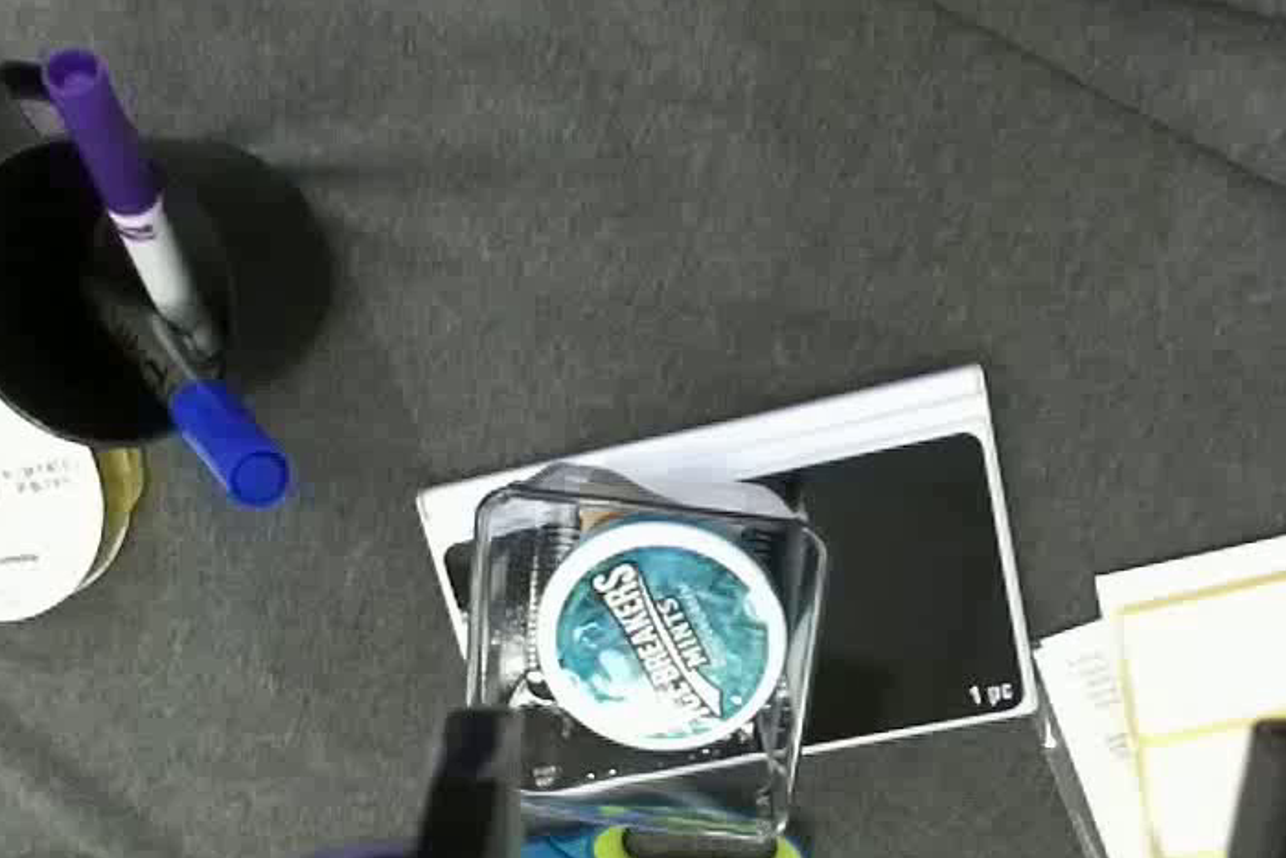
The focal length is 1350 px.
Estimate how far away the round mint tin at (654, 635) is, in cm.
41.4
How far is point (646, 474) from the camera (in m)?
0.471
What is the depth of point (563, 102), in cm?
43.8
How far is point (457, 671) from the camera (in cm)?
50.7
